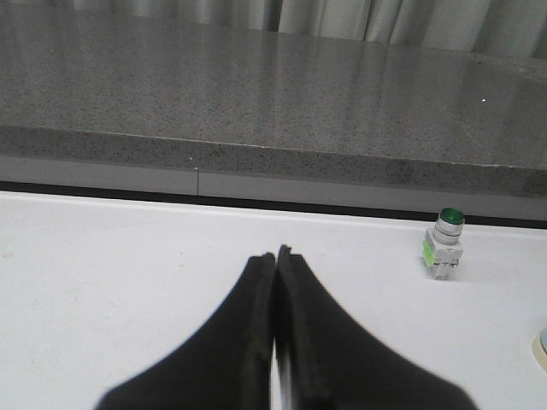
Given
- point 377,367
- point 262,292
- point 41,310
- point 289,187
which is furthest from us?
point 289,187

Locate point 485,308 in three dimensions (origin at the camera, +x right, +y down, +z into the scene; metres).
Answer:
(0.225, 0.130, 0.449)

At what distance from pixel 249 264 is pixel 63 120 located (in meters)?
0.475

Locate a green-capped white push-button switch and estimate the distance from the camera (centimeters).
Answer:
(444, 243), 45.6 centimeters

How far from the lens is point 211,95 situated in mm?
633

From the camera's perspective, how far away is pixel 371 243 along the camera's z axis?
20.62 inches

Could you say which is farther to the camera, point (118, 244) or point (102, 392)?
point (118, 244)

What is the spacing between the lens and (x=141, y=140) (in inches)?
19.69

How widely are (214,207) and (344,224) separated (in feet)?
0.568

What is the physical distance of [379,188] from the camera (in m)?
0.550

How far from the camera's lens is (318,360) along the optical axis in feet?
0.218

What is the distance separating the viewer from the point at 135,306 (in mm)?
407

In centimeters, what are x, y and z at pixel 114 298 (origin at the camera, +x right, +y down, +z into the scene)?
(-15.6, 11.0, 41.2)

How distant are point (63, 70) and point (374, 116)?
48.4 centimetres

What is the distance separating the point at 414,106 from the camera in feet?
2.225

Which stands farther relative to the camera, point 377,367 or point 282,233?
point 282,233

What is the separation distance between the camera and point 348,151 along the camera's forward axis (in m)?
0.518

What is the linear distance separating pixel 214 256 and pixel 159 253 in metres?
0.062
